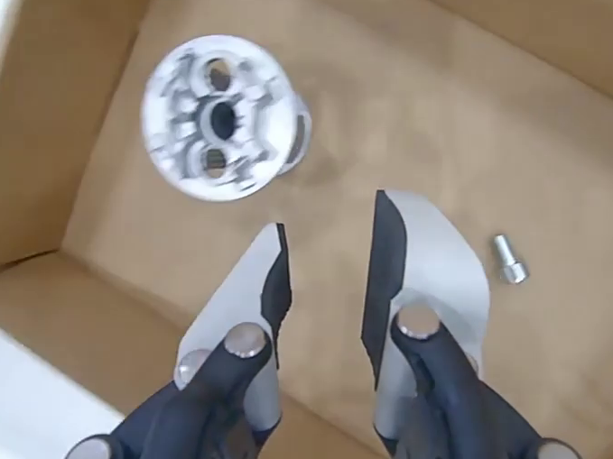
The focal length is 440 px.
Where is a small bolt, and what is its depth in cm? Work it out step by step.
Pixel: (514, 267)
Endpoints: (499, 234), (519, 282)
Span in pixels = √((519 − 499)² + (282 − 234)²) = 52 px
Real span ≈ 2.4 cm
Distance from the camera = focal length × real span / span in pixels = 440 × 2.4 / 52 = 20.3 cm
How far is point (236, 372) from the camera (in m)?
0.08
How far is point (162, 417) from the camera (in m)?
0.07
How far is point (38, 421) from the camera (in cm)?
27.8
